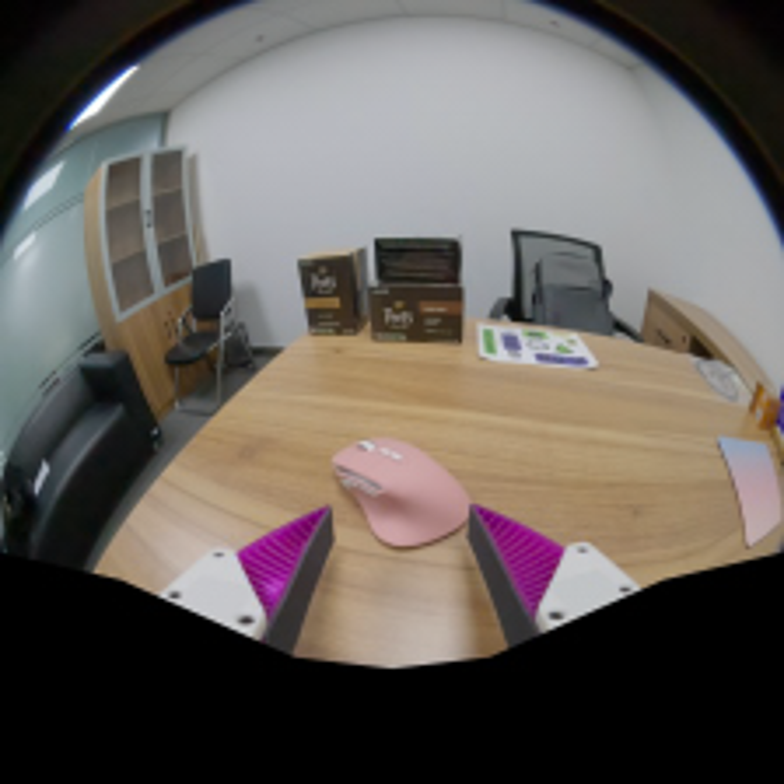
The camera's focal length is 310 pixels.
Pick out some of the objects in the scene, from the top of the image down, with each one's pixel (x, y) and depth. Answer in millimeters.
1. black chair: [558, 278]; 958 mm
2. black chair: [211, 281]; 1655 mm
3. brown coffee box: [334, 285]; 489 mm
4. brown coffee box: [400, 313]; 471 mm
5. pink computer mouse: [404, 495]; 212 mm

